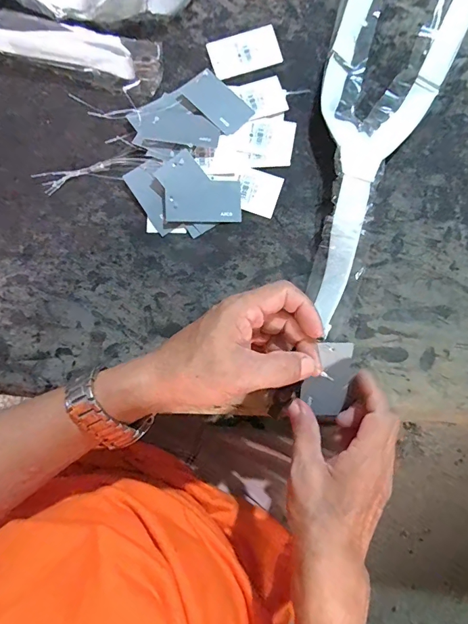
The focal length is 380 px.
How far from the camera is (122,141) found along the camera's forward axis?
387mm

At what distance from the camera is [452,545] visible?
104.6 cm

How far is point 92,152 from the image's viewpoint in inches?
15.23

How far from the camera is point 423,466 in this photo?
1081 mm

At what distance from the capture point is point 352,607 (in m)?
0.270

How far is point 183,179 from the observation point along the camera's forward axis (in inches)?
14.52

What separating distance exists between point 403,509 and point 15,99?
1253mm

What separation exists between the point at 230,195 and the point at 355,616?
356mm

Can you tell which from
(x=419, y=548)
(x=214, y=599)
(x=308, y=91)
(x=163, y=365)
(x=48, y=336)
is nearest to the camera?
(x=163, y=365)

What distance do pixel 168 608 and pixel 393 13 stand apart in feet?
1.940

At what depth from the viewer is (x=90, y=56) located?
1.253 ft

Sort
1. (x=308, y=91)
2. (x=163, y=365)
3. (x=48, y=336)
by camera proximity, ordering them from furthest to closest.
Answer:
(x=308, y=91) → (x=48, y=336) → (x=163, y=365)

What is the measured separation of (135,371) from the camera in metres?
0.270

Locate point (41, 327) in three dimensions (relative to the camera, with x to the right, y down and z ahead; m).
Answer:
(-0.179, 0.014, 0.356)

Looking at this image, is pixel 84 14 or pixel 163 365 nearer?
pixel 163 365

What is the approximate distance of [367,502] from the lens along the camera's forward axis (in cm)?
28.3

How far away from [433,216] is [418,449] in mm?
931

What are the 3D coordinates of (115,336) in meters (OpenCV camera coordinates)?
(-0.110, 0.022, 0.355)

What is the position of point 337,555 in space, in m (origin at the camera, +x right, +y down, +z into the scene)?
(0.074, 0.173, 0.273)

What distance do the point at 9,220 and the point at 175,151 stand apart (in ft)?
0.586

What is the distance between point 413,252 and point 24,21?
0.438 meters

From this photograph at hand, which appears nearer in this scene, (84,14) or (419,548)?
(84,14)

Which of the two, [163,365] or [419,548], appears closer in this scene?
[163,365]
